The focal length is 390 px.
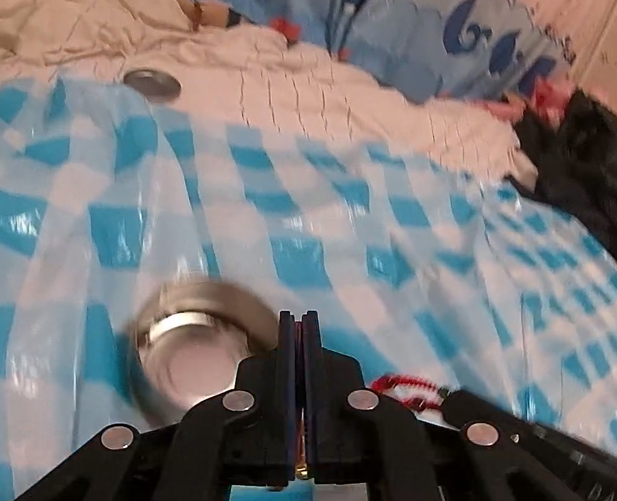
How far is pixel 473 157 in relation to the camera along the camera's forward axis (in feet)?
2.884

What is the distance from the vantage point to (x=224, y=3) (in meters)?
0.844

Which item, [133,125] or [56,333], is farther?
[133,125]

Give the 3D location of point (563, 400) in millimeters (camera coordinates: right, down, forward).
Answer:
(284, 171, 340)

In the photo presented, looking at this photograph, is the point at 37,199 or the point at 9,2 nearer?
the point at 37,199

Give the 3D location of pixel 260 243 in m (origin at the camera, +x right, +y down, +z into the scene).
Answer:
(-0.046, -0.006, 0.364)

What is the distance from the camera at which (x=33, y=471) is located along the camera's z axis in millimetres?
154

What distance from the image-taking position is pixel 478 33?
986mm

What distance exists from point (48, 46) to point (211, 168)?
17.16 inches

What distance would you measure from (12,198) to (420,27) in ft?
3.405

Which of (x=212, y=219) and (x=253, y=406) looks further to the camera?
(x=212, y=219)

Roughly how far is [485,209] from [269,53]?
0.586 m

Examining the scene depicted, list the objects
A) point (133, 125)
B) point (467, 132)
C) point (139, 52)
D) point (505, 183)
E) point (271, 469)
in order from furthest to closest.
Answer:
point (467, 132) > point (505, 183) > point (139, 52) > point (133, 125) > point (271, 469)

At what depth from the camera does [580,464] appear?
0.106 m

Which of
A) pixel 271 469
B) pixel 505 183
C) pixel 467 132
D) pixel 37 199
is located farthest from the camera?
pixel 467 132

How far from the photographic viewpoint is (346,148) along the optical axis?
2.019 ft

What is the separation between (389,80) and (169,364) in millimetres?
997

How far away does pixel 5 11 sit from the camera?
39.0 centimetres

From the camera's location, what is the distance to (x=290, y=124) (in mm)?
663

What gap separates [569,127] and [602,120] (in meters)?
0.119

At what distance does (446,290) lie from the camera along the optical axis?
0.399m

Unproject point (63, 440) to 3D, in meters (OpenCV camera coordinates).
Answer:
(-0.140, 0.115, 0.173)

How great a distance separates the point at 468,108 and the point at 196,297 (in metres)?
1.103
